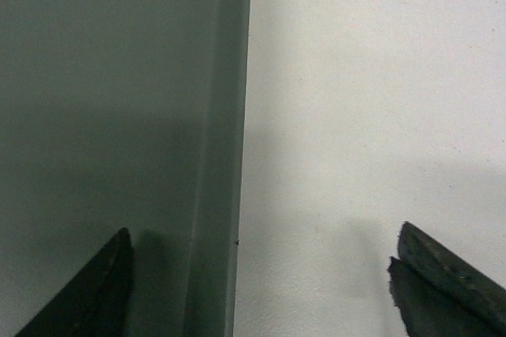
The gripper tips — how far from the tray at pixel (30, 71)?
1: 3.7 centimetres
2: 8.1 centimetres
3: 38.3 centimetres
4: 17.6 centimetres
Answer: 2
